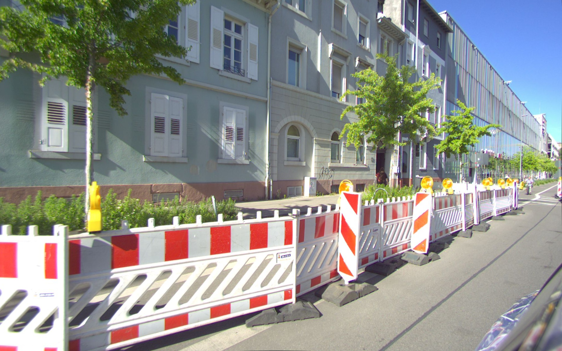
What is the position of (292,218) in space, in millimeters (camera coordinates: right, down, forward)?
(477, 1382, 9087)

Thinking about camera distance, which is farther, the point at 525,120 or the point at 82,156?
the point at 525,120

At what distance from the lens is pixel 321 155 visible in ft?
50.8

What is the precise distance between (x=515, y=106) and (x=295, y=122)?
62.5 meters

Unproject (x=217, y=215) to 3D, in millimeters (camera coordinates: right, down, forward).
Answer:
(-1346, 930, 6485)

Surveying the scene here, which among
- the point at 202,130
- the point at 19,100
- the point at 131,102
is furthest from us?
the point at 202,130

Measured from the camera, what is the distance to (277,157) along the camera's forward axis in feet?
43.7

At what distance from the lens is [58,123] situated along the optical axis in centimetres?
774

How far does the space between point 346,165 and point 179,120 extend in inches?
406

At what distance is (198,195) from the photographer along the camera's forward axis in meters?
10.6

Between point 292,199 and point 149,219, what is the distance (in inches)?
324

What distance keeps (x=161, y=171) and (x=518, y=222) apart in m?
11.7

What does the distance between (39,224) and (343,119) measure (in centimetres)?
1503

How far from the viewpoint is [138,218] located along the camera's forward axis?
17.3 feet

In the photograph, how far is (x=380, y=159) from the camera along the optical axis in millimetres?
22376

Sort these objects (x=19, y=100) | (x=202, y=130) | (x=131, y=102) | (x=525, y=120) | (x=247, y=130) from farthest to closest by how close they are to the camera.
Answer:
(x=525, y=120)
(x=247, y=130)
(x=202, y=130)
(x=131, y=102)
(x=19, y=100)

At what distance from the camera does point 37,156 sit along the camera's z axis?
7.47 meters

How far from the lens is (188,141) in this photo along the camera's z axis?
10333 millimetres

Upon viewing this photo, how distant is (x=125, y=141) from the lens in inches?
350

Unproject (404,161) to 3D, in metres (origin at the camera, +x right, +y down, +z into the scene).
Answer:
(9.80, -0.80, 22.46)

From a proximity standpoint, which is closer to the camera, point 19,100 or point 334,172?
point 19,100

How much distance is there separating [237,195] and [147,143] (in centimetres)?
399

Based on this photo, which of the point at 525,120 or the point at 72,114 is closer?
the point at 72,114
